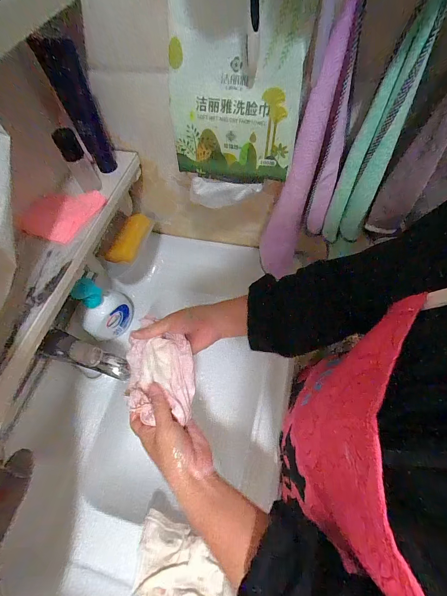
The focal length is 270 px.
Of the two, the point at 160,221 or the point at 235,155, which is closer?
the point at 235,155

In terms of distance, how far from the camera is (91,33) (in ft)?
1.228

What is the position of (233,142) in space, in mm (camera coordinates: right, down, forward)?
(13, -197, 346)

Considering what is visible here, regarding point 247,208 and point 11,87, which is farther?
point 247,208

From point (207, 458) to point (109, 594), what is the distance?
0.994 ft

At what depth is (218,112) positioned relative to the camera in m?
0.324

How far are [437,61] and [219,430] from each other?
0.683 m

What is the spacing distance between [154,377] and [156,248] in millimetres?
422

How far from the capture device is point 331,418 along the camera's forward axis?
0.258 m

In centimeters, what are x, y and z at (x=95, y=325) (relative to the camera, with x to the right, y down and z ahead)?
(-26.1, 5.5, 55.4)

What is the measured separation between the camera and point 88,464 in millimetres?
513

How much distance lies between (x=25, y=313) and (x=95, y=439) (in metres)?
0.320

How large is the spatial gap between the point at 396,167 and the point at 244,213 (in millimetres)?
291

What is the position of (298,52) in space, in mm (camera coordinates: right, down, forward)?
(76, -249, 276)

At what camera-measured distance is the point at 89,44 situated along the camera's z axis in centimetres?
38.2

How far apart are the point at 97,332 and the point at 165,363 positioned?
0.248 metres

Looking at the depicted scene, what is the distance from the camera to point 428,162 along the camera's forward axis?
0.320 metres

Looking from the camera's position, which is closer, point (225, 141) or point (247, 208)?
point (225, 141)

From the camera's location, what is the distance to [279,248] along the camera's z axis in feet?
1.676

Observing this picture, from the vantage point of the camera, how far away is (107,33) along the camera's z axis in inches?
14.58

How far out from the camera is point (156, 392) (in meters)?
0.358

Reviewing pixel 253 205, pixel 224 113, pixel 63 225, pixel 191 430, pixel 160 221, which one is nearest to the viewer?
pixel 224 113

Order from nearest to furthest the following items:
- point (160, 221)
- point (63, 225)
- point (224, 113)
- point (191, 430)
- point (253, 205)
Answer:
point (224, 113), point (191, 430), point (63, 225), point (253, 205), point (160, 221)
